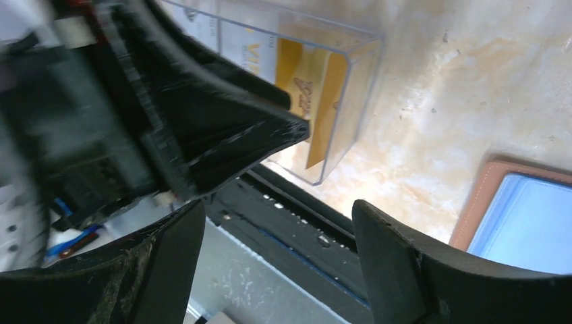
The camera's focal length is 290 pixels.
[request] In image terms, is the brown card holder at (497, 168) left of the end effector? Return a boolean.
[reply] False
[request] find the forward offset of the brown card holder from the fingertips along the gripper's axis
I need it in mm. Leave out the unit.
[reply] 37
